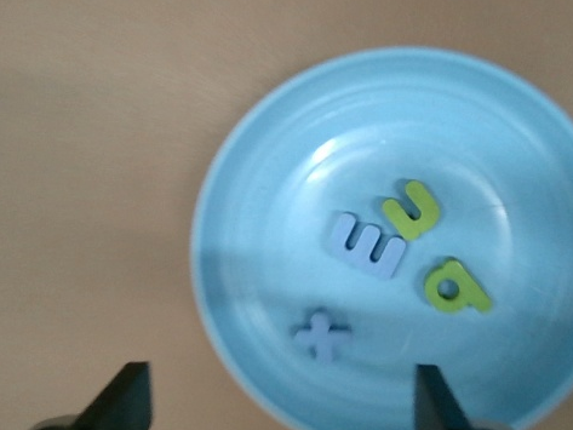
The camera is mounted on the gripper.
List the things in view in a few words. Blue plate, green and purplish-blue letter and symbol pieces, dark gripper tips
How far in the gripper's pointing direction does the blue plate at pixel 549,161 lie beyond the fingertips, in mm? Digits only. 59
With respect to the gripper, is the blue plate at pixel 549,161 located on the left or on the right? right
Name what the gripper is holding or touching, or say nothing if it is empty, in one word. Nothing
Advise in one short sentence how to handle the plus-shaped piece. Pinch it gently across opposite sides and lift it straight up.
